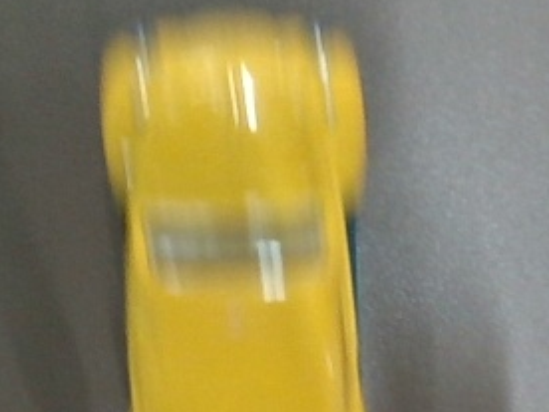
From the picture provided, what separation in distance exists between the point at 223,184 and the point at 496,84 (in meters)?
0.07

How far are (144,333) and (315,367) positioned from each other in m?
0.03

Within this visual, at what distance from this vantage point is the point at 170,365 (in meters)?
0.12

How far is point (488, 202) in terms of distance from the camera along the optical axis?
156mm

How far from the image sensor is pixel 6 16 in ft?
0.50

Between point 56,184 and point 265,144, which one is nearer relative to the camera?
point 265,144

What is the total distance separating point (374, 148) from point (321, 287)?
4.4 cm

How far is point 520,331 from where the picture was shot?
0.517ft

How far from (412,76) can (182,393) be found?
0.252ft

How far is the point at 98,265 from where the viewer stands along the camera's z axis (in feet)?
0.51

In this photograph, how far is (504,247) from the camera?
0.16 metres

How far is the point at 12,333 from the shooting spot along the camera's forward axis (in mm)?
157

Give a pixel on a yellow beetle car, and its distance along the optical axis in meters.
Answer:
(237, 305), 0.119 meters

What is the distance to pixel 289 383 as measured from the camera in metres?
0.12

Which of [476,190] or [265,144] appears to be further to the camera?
[476,190]

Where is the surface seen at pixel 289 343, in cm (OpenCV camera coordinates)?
(0.2, 2.1, 11.9)

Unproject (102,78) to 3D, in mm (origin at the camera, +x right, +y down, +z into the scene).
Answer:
(-33, -24, 153)

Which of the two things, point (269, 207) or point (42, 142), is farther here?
point (42, 142)
